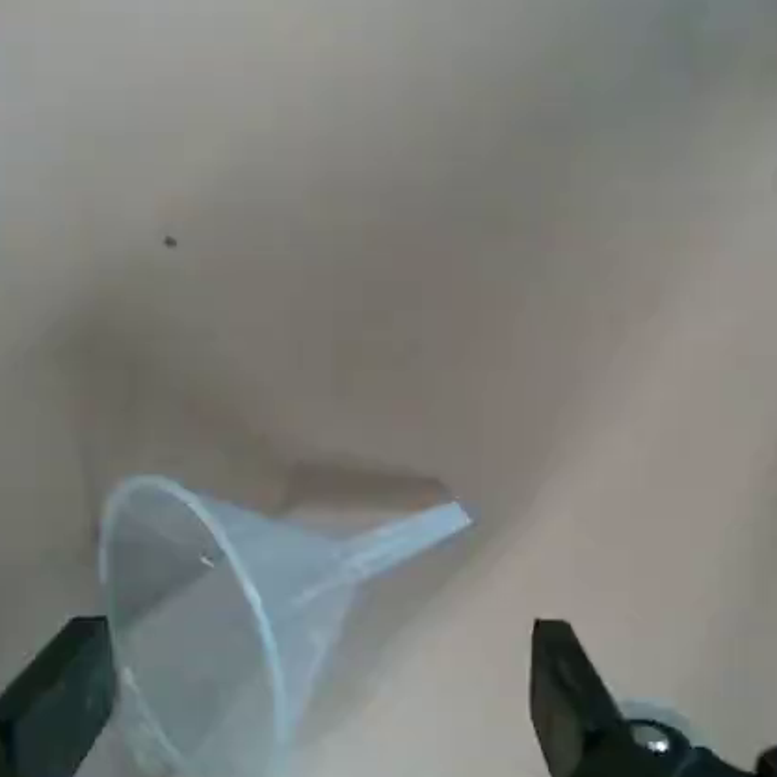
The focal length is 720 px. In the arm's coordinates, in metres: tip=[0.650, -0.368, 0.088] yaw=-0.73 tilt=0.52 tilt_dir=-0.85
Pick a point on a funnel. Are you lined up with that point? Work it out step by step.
Funnel: pixel (227, 599)
Spot straight below the gripper: (213, 528)
Error right in the picture ≈ 0.006 m
Error up in the picture ≈ -0.029 m
Picture right, in the arm's axes = (cos(yaw), sin(yaw)) = (cos(-0.73), sin(-0.73)) = (0.745, -0.667)
Picture up, in the arm's axes = (-sin(yaw), cos(yaw)) = (0.667, 0.745)
Move = error right × picture right + error up × picture up = 0.006 × (0.745, -0.667) + (-0.029) × (0.667, 0.745) = (-0.015, -0.026) m
Goal = tip + move = (0.650, -0.368) + (-0.015, -0.026) = (0.635, -0.394) m
Distance to move = √((-0.015)² + (-0.026)²) = 0.030 m
Lined up (within 0.02 m)? 0.030 ≥ 0.02, so no
